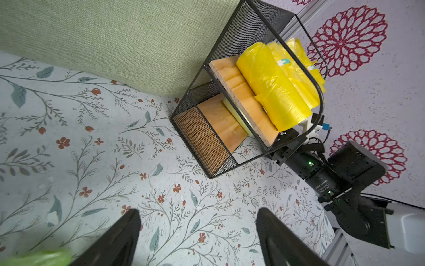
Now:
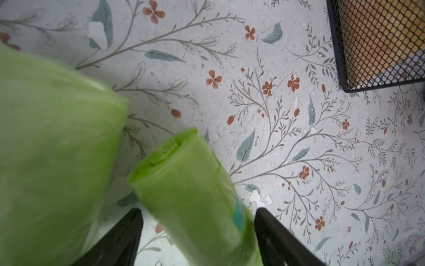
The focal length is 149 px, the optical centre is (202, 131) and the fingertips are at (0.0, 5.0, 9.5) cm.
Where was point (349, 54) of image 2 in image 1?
[203, 161]
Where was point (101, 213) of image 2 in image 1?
out of view
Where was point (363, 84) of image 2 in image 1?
[219, 171]
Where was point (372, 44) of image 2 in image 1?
[212, 152]
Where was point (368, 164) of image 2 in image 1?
[246, 210]
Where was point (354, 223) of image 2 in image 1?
[254, 256]
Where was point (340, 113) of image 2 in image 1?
[213, 190]
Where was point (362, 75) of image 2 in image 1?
[215, 167]
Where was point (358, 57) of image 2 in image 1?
[209, 160]
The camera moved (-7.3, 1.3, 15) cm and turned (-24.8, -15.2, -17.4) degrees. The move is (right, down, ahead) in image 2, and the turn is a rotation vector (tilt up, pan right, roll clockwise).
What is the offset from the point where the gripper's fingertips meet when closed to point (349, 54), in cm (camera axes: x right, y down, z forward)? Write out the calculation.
In image 1: (203, 161)
Lens distortion: small
Without the rotation = (203, 161) rotated by (24.8, 15.2, 17.4) degrees = (244, 101)
Shift in x = 244 − 349 = -105 px
Pixels from centre = 244 − 202 = 42 px
Depth = (focal length × move right − pixels from centre × move ahead) ÷ shift = (149 × (-7.3) − 42 × 15) ÷ (-105) = (-1087.7 − 630) ÷ (-105) = -1717.7 ÷ (-105) = 16.4 cm
Right of the camera ≈ 16.3 cm
Down from the camera ≈ -8.0 cm
Offset = (right, down, depth) − fingertips = (16.3, -8.0, 16.4) − (0.0, 5.0, 9.5) = (16.3, -13.0, 6.9) cm
Between the fingers? no
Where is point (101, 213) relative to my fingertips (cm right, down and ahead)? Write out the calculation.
In image 1: out of view, so can't triangulate
Estimated depth ≈ 10.1 cm
Right of the camera ≈ -6.8 cm
Down from the camera ≈ 5.2 cm
Offset = (right, down, depth) − fingertips = (-6.8, 5.2, 10.1) − (0.0, 5.0, 9.5) = (-6.8, 0.2, 0.6) cm
Between the fingers? no
